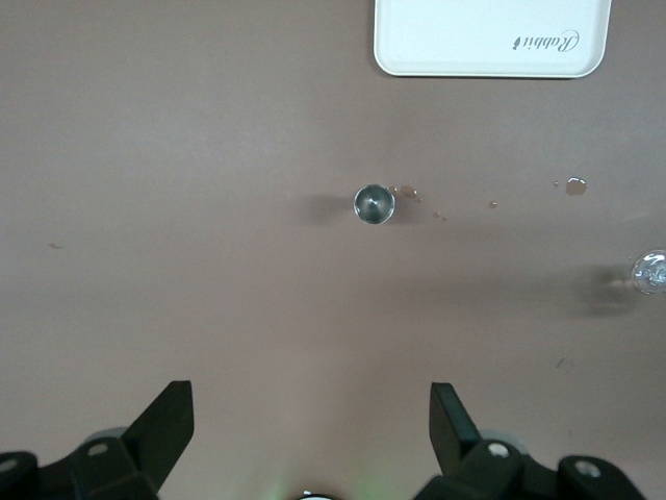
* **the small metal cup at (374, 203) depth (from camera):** 48.2 cm
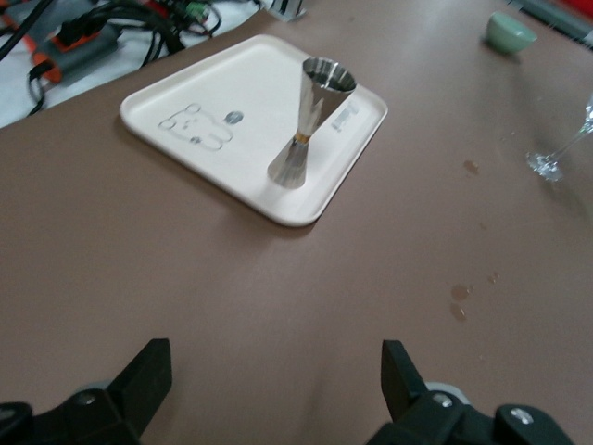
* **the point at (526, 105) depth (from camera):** 76.5 cm
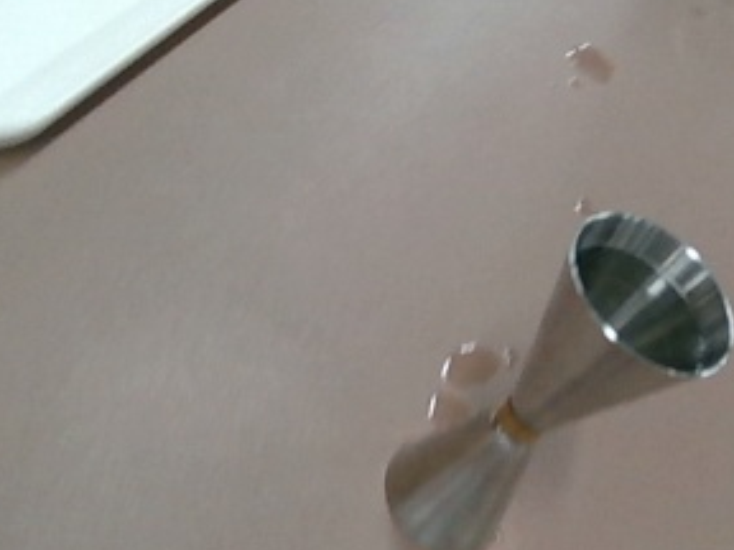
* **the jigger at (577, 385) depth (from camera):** 23.5 cm
